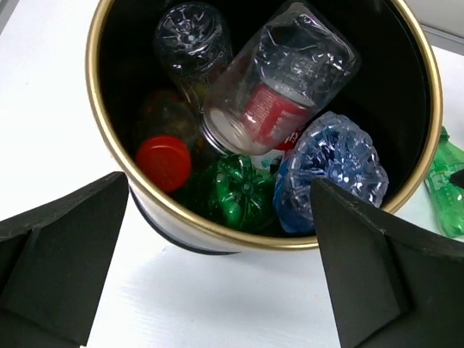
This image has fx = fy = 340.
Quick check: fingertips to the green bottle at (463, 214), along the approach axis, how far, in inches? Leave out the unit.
5.1
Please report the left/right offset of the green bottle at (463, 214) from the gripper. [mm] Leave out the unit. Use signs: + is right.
+311
